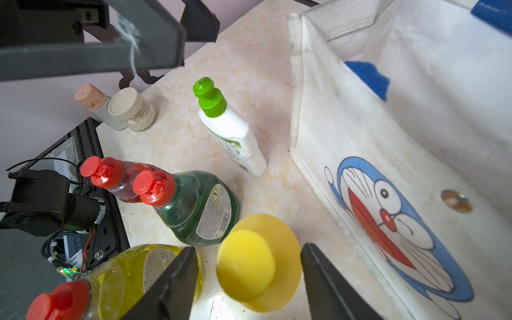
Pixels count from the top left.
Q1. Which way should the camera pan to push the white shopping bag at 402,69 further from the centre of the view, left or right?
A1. left

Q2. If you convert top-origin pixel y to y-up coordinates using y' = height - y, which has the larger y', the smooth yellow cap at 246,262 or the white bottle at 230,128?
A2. the white bottle

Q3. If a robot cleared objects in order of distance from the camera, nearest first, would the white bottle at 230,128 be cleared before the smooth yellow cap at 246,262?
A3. no

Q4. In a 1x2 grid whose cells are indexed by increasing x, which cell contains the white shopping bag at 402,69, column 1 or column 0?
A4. column 1

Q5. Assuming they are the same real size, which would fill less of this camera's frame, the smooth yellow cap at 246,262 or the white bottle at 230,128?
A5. the white bottle

